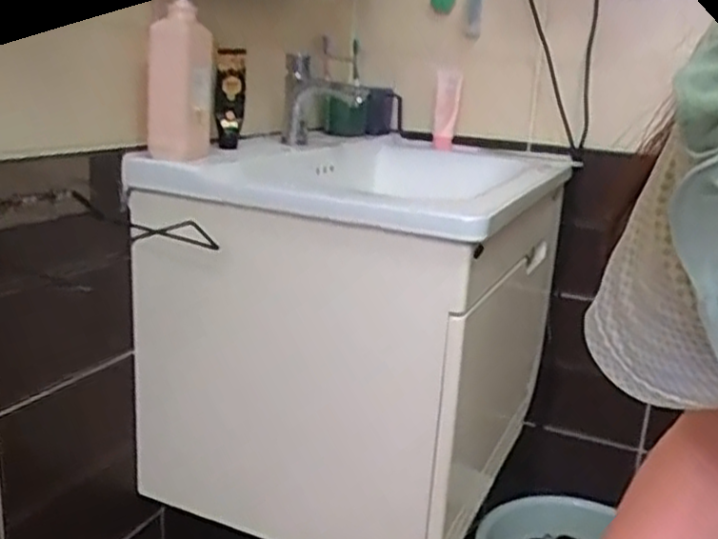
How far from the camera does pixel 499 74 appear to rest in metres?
1.391

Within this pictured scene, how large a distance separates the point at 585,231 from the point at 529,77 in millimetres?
310

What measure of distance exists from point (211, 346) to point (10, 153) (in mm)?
338

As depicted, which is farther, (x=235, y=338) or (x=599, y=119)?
(x=599, y=119)

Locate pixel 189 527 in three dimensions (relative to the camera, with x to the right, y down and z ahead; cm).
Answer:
(-29.6, 44.8, 126.2)

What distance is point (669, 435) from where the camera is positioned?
45.2 centimetres

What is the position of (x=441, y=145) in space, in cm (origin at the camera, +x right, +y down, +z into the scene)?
(16.4, -24.8, 144.8)

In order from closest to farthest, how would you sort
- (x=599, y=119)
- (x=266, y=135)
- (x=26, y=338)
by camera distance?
(x=26, y=338), (x=266, y=135), (x=599, y=119)

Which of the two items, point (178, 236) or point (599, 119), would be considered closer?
point (178, 236)

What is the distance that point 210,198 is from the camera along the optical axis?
3.173 ft

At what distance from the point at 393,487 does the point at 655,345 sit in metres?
0.640

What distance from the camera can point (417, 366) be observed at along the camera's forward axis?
858 mm

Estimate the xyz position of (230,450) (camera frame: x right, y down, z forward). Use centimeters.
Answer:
(-18.3, 25.9, 103.7)

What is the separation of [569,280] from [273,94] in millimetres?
640

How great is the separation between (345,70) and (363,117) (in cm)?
9.5

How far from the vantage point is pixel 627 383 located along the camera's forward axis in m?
0.369

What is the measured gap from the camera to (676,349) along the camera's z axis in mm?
316

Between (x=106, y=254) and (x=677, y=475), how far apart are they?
30.62 inches

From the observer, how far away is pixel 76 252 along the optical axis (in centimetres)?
94.2

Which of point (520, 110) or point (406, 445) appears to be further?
point (520, 110)

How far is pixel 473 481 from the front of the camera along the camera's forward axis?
116.2 centimetres

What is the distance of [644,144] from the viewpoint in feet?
4.251

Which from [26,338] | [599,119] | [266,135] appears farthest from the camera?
[599,119]
